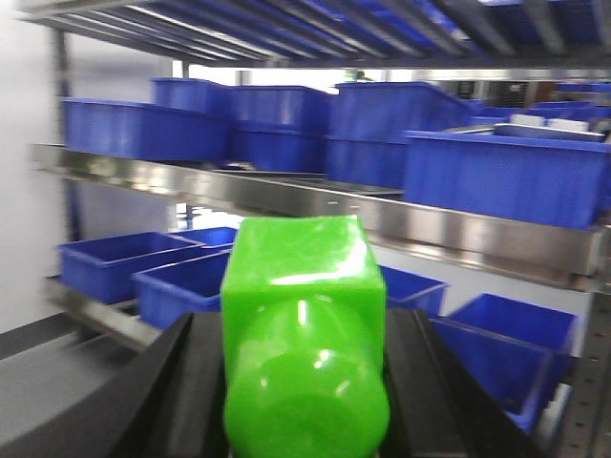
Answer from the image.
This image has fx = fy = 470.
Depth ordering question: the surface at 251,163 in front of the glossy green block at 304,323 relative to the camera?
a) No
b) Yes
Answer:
a
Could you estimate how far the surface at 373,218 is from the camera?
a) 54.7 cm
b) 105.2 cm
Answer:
b
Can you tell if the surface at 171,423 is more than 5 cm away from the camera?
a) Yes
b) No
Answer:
a
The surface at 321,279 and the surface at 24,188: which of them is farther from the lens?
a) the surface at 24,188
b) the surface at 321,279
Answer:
a
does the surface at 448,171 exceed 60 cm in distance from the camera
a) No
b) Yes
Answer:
b
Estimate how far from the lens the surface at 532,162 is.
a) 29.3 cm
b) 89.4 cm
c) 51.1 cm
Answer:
b
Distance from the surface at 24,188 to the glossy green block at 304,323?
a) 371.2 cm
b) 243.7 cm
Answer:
b
